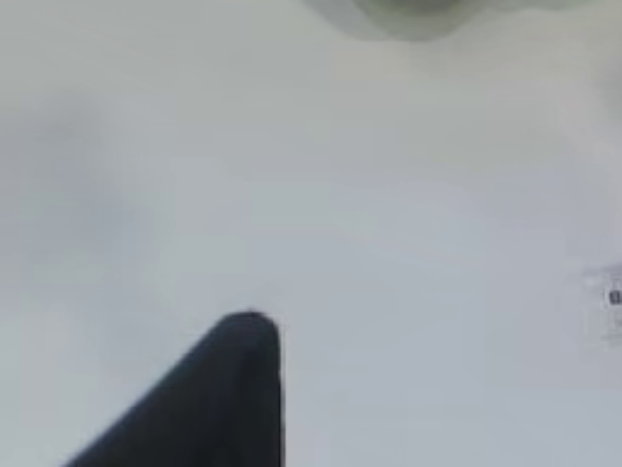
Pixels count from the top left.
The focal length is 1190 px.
Estimate depth: the spot at pixel (90, 361).
Options: 29.8 cm | 50.6 cm
50.6 cm
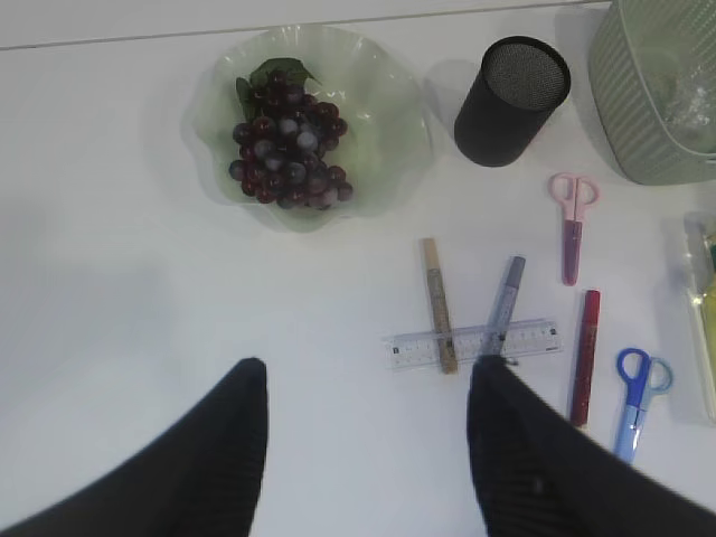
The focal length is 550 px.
Estimate depth: the spot at pixel (106, 145).
Options: 13.8 cm | 27.4 cm | 7.0 cm | 54.3 cm
54.3 cm
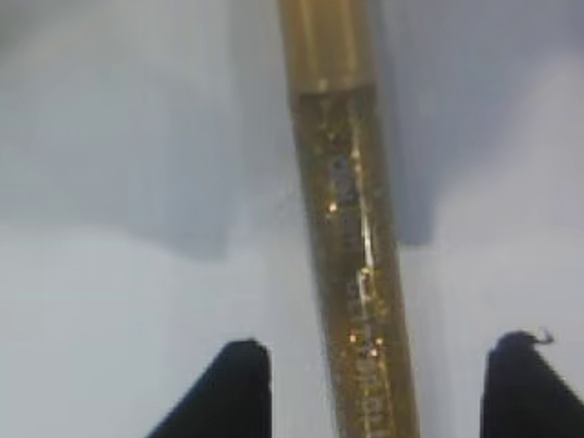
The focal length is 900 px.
Estimate depth: the spot at pixel (177, 88).
Options: 15.1 cm | 1.9 cm | 3.8 cm | 7.5 cm
15.1 cm
